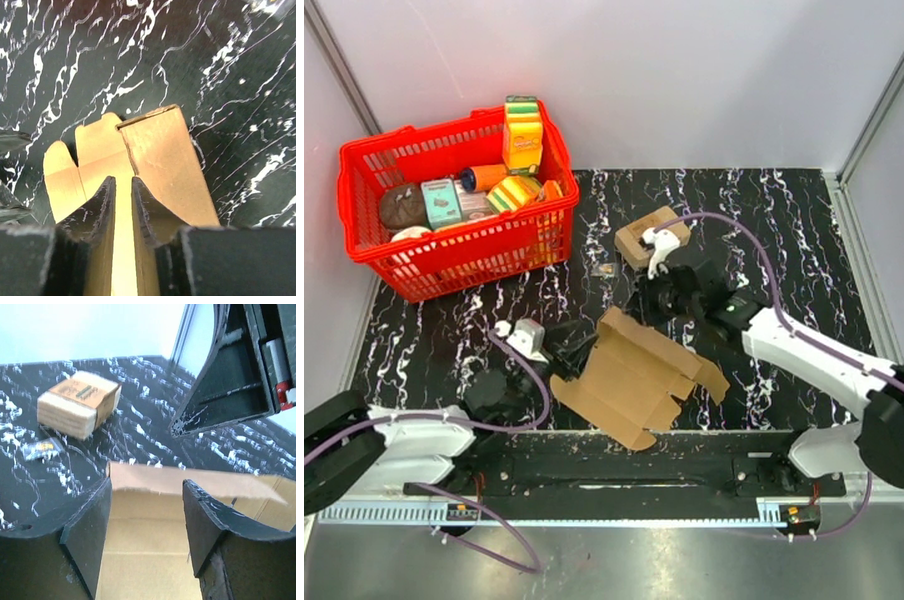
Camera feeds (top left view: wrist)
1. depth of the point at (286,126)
25.7 cm.
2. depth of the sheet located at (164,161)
19.6 cm.
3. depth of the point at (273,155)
25.9 cm.
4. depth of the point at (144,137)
20.1 cm.
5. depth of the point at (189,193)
19.2 cm.
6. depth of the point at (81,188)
32.1 cm.
